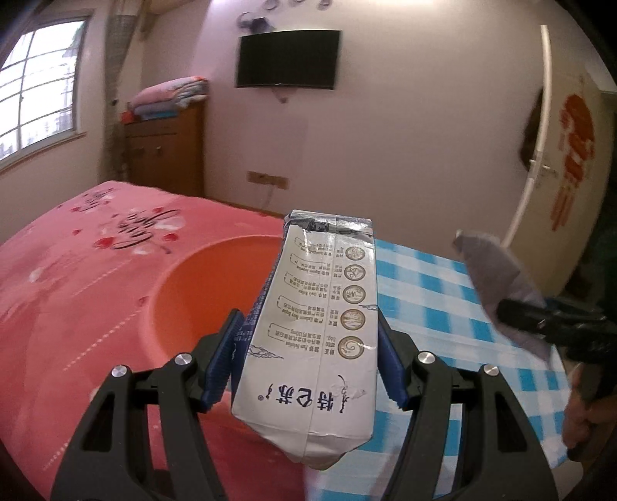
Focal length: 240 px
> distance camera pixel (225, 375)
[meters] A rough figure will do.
0.08
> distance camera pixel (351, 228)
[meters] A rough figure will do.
0.14
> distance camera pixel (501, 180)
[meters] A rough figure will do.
1.11
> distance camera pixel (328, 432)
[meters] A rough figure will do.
0.07
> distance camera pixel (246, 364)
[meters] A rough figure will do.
0.09
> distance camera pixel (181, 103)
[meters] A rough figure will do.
1.28
